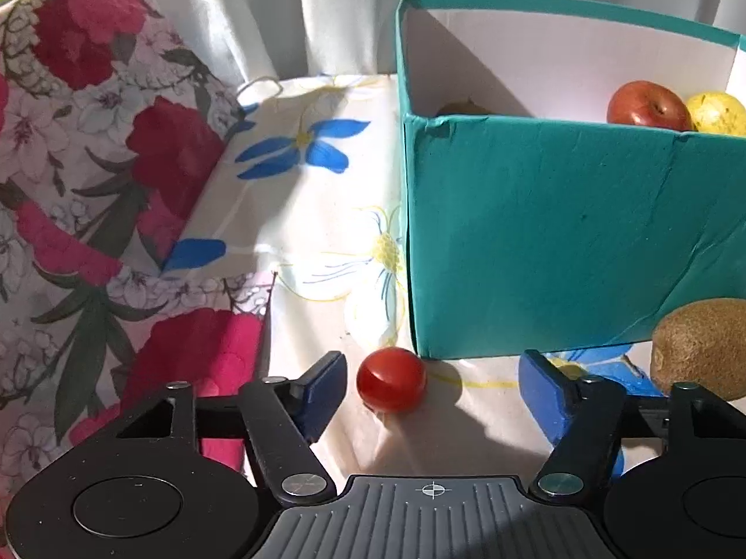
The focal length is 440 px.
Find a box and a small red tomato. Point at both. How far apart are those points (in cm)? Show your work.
Box: pixel (558, 230), depth ≈ 13.1 cm
Small red tomato: pixel (390, 377), depth ≈ 15.5 cm
Difference in the image plane ≈ 7.6 cm
Depth difference = 15.5 - 13.1 = 2.4 cm
Total distance = √(difference in the image plane² + depth difference²) = √(7.6² + 2.4²) = 8.0 cm
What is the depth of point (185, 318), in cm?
19.3
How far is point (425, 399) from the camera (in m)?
0.17
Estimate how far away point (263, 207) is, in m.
0.26
